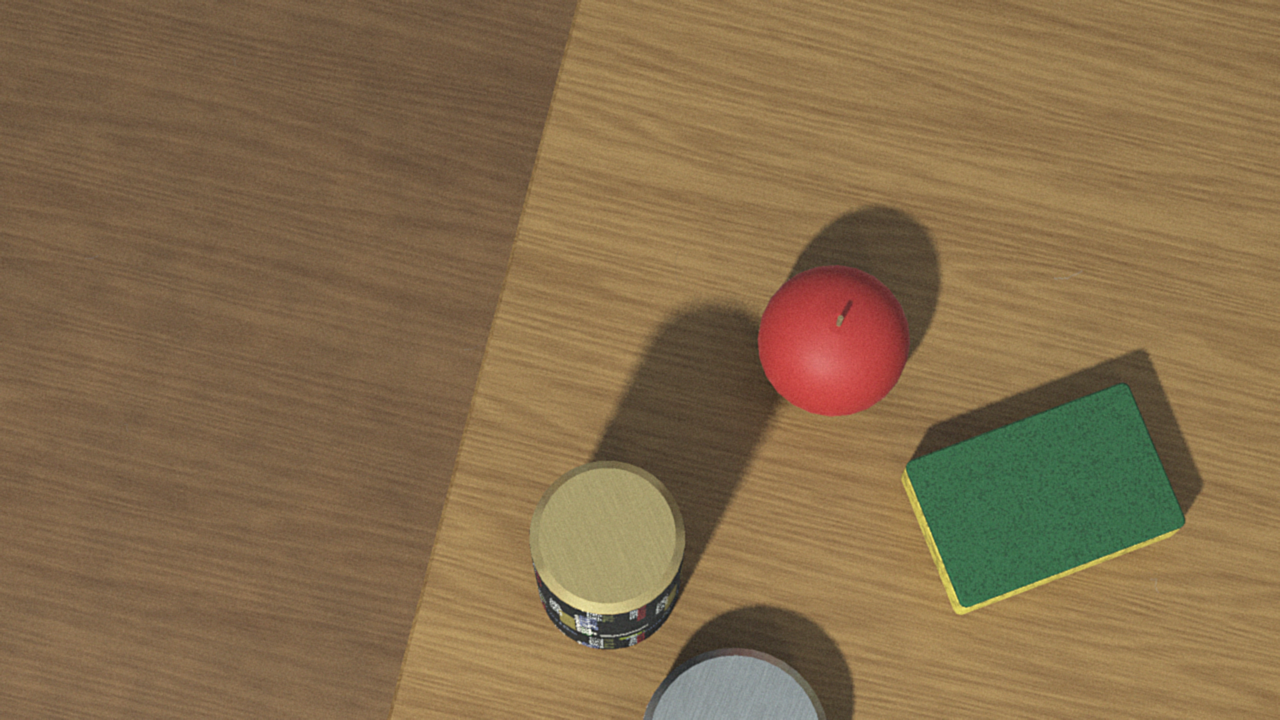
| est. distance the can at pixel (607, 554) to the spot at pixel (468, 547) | 0.5 ft |
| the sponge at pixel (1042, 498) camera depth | 4.2 ft |
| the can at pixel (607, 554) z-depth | 3.9 ft |
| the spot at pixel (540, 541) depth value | 3.9 ft |
